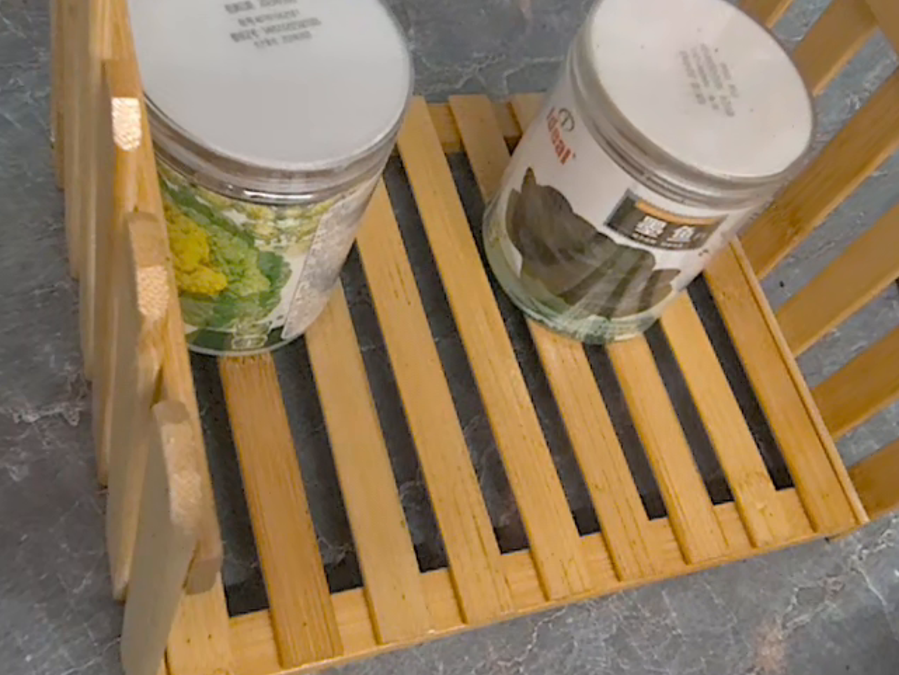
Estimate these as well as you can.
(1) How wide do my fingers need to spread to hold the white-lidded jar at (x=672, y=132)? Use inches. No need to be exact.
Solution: Best guess: 3 inches.
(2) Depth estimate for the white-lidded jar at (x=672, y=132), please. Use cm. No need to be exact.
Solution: Depth: 30 centimetres.
